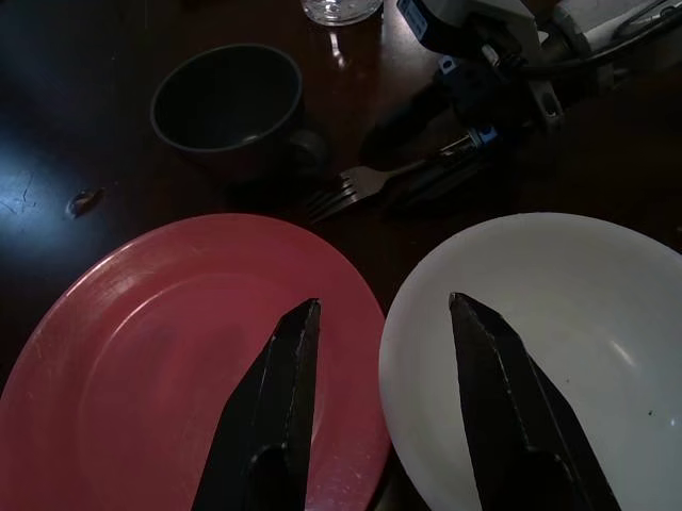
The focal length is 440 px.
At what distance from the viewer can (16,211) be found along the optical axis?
333 mm

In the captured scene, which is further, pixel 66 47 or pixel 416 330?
pixel 66 47

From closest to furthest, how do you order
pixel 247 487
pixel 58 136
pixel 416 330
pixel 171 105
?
1. pixel 247 487
2. pixel 416 330
3. pixel 171 105
4. pixel 58 136

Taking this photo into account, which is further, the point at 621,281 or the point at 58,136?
the point at 58,136

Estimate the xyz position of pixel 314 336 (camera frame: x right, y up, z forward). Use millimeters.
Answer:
(-7, -18, 101)

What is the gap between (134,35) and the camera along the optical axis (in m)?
0.43

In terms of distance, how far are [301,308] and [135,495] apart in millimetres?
179

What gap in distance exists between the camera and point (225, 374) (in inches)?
9.50

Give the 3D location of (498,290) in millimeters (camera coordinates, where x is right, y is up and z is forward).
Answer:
(82, -17, 233)

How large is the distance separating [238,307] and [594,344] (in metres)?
0.20

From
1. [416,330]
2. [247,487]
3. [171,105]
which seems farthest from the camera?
[171,105]

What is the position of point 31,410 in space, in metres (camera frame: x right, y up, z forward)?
(-0.164, -0.080, 0.231)

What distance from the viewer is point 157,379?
0.25m

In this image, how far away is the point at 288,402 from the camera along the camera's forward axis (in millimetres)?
73

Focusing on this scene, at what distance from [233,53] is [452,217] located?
18.1cm

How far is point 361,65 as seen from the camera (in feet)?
1.23

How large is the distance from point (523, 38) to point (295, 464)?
0.21m

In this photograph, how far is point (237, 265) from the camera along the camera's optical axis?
271 mm

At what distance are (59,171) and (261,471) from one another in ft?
1.21

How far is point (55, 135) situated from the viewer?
1.214 feet

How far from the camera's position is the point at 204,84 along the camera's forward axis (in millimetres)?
298

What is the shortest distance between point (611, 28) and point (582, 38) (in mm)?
13

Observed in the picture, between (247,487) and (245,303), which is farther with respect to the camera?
(245,303)
